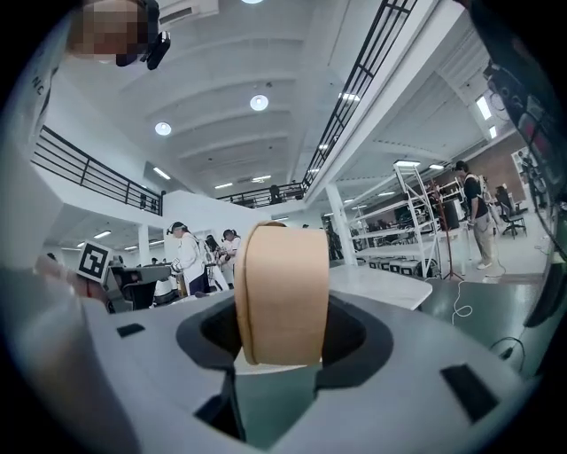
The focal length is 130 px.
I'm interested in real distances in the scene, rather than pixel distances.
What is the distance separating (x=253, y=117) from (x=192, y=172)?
14.690ft

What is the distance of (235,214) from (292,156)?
163.80 inches

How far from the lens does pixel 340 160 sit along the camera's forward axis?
2.646m

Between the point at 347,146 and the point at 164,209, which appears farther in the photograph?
the point at 164,209

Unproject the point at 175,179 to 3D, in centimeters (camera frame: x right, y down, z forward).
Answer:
(-501.5, -210.7, 511.8)

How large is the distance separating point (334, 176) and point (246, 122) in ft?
14.365

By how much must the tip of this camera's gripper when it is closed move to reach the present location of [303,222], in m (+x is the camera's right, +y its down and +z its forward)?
(0.979, -0.170, 6.231)

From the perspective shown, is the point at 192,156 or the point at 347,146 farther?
the point at 192,156

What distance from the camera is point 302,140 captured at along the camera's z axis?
4.782 m

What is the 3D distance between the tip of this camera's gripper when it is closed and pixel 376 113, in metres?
2.522

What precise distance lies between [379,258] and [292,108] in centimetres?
592.7

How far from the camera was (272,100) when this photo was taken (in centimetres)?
393.7

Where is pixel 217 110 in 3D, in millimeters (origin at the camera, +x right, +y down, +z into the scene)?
(-2418, -4215, 3758)

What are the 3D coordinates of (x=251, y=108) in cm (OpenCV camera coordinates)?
(-121.1, -440.5, 408.3)

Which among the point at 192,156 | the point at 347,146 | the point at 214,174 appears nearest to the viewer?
the point at 347,146

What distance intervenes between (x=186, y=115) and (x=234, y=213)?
4.227 metres

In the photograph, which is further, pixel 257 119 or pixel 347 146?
pixel 257 119

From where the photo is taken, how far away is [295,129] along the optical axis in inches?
191.74

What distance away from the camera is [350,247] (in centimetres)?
311.3

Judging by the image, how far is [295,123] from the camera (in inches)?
184.09

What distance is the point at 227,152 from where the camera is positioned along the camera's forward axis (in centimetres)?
583.8

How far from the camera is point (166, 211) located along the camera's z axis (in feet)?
12.478

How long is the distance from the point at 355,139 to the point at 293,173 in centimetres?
545.2

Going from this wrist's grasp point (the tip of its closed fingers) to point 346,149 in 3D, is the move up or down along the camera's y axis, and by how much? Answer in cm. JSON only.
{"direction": "up", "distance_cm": 155.5}

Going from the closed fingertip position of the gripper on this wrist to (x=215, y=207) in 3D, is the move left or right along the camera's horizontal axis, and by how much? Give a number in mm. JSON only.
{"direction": "left", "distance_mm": 2120}

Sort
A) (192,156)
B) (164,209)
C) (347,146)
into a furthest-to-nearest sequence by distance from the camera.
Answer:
(192,156) > (164,209) > (347,146)

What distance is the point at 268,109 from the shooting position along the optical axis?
167.99 inches
